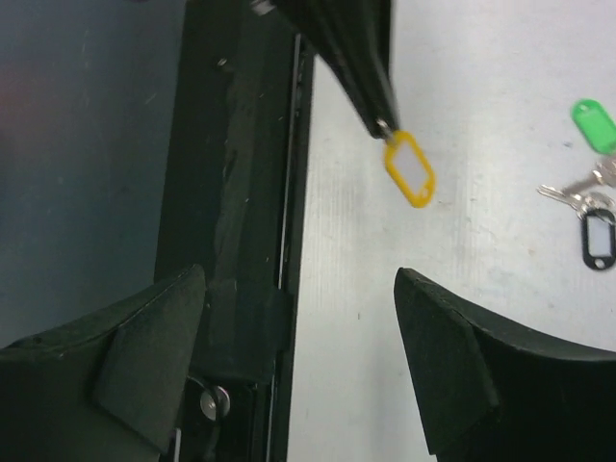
gripper tip distance to the green key seen at (598, 127)	300 millimeters
the yellow tag seen at (398, 140) camera range	175 millimeters
TCP lateral offset to the yellow tag seen at (398, 140)	right by 46 millimeters
